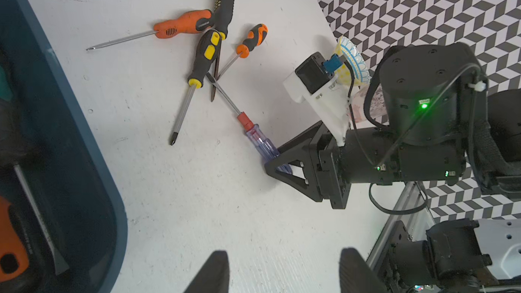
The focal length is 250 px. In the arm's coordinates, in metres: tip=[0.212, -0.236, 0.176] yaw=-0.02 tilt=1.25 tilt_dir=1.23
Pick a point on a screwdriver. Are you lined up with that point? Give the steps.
Screwdriver: pixel (264, 146)
Spot straight below the gripper: (123, 284)
Gap right in the image ≈ 0.122 m
Gap up in the image ≈ 0.147 m
Image right, in the arm's axes = (cos(yaw), sin(yaw)) = (cos(-0.02), sin(-0.02)) = (1.000, -0.020)
Image up, in the arm's axes = (-sin(yaw), cos(yaw)) = (0.020, 1.000)
Move = gap right × image right + gap up × image up = 0.122 × (1.000, -0.020) + 0.147 × (0.020, 1.000) = (0.125, 0.145) m
Goal = tip + move = (0.212, -0.236) + (0.125, 0.145) = (0.337, -0.091) m
Distance to move = √(0.125² + 0.145²) = 0.191 m
Lined up (within 0.02 m)? 0.191 ≥ 0.02, so no
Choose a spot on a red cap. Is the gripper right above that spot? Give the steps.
Red cap: pixel (241, 117)
Spot straight below the gripper: (123, 284)
Gap right in the image ≈ 0.087 m
Gap up in the image ≈ 0.176 m
Image right, in the arm's axes = (cos(yaw), sin(yaw)) = (cos(-0.02), sin(-0.02)) = (1.000, -0.020)
Image up, in the arm's axes = (-sin(yaw), cos(yaw)) = (0.020, 1.000)
Move = gap right × image right + gap up × image up = 0.087 × (1.000, -0.020) + 0.176 × (0.020, 1.000) = (0.091, 0.174) m
Goal = tip + move = (0.212, -0.236) + (0.091, 0.174) = (0.303, -0.062) m
Distance to move = √(0.091² + 0.174²) = 0.196 m
Lined up (within 0.02 m)? 0.196 ≥ 0.02, so no
